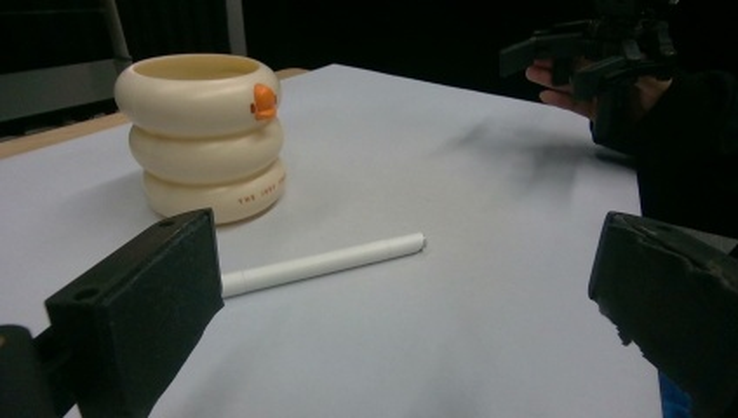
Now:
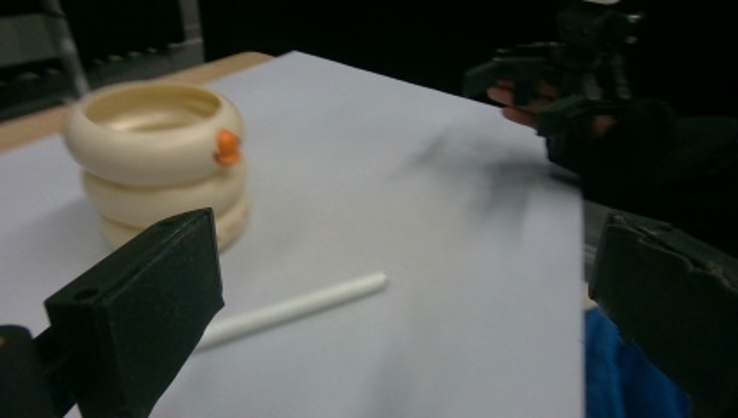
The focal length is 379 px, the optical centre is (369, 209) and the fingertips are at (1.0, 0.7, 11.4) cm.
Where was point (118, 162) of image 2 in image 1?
[162, 109]
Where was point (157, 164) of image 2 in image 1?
[197, 111]
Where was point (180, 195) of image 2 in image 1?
[219, 149]
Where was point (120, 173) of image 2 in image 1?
[164, 120]
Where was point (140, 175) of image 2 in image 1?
[181, 122]
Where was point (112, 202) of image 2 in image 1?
[156, 158]
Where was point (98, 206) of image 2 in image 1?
[143, 164]
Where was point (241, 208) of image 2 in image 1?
[277, 172]
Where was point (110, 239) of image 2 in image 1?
[153, 200]
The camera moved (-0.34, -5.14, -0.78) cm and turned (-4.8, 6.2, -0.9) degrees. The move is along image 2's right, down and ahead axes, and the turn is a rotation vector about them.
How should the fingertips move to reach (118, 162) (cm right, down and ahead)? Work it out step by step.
In image 1: (162, 109)
Lens distortion: small
With the camera's turn undone = (162, 109) rotated by (4.8, -6.2, 0.9) degrees = (100, 62)
Shift in y = 62 - 162 = -100 px
Pixels from centre = 62 - 209 = -147 px
Depth = (focal length * move down - pixels from centre * move ahead) / shift = (379 * (-5.14) - (-147) * (-0.78)) / (-100) = (-1948.06 - 114.66) / (-100) = -2062.72 / (-100) = 20.6 cm
Right of the camera: about -13.8 cm
Down from the camera: about -2.6 cm
From the fingertips = (right, down, depth) - fingertips = (-13.8, -2.6, 20.6) - (1.0, 0.7, 11.4) = (-14.8, -3.3, 9.2) cm
If I closed now, would that point be between the fingertips? no
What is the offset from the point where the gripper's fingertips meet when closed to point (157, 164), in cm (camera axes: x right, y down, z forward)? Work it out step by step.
In image 1: (197, 111)
Lens distortion: small
With the camera's turn undone = (197, 111) rotated by (4.8, -6.2, 0.9) degrees = (141, 66)
Shift in y = 66 - 164 = -98 px
Pixels from centre = 66 - 209 = -143 px
Depth = (focal length * move down - pixels from centre * move ahead) / shift = (379 * (-5.14) - (-143) * (-0.78)) / (-98) = (-1948.06 - 111.54) / (-98) = -2059.6 / (-98) = 21.0 cm
Right of the camera = (x - centre x) * depth / focal length = (157 - 369) * 21.0 / 379 = -11.7 cm
Down from the camera = (y - centre y) * depth / focal length = (164 - 209) * 21.0 / 379 = -2.5 cm
From the fingertips = (right, down, depth) - fingertips = (-11.7, -2.5, 21.0) - (1.0, 0.7, 11.4) = (-12.7, -3.2, 9.6) cm
If I closed now, would that point be between the fingertips? no
